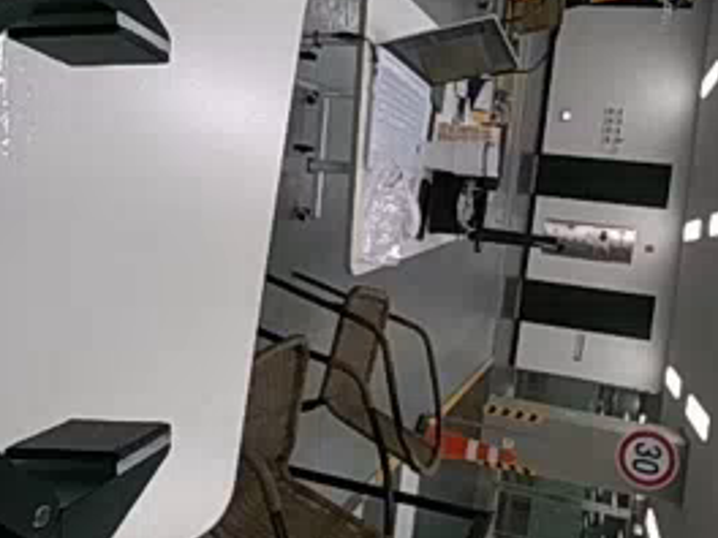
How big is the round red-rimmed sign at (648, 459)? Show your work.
Physical size ≈ 46.0 cm
Edges: (648, 430), (648, 490)
Size in the image = 490 − 430 = 60 px
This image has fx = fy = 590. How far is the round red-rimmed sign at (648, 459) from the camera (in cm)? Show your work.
Distance from the camera = focal length × physical size / size in the image = 590 × 46.0 / 60 = 452.3 cm
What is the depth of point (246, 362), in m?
0.627
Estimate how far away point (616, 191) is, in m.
10.081
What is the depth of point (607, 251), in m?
10.097
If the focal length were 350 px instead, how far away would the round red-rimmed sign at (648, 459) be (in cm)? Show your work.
Distance from the camera = focal length × physical size / size in the image = 350 × 46.0 / 60 = 268.3 cm
